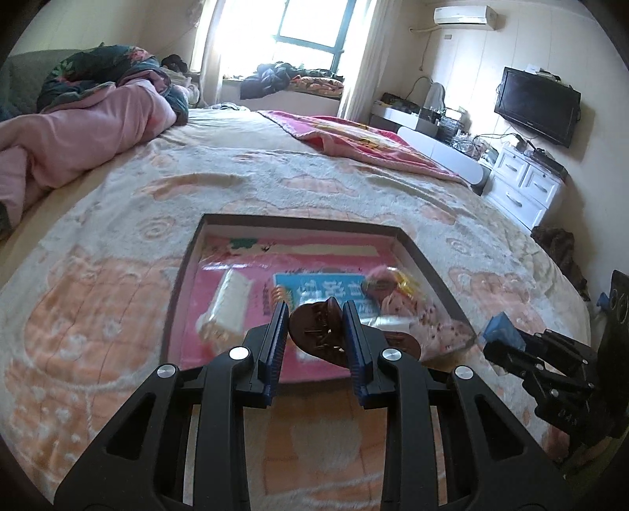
distance from camera to the bed at pixel 118,315:
18.9 centimeters.
front-most of the brown hair clip at pixel 317,328, the spot at 326,248:
The brown hair clip at pixel 317,328.
the dark tray at pixel 429,267 depth:
30.9 centimeters.
nearer item, the spot at 443,98 vs the blue card at pixel 315,285:
The blue card at pixel 315,285.
the spot at 424,274 or the spot at 179,378 farther away:
The spot at 424,274.
estimated 3D distance, the brown hair clip at pixel 317,328 to the bed at pixel 118,315:
21.9 centimeters.
the spot at 173,74 depth:
147.2 centimeters.
the spot at 385,103 depth from viewpoint:
255.3 centimeters.
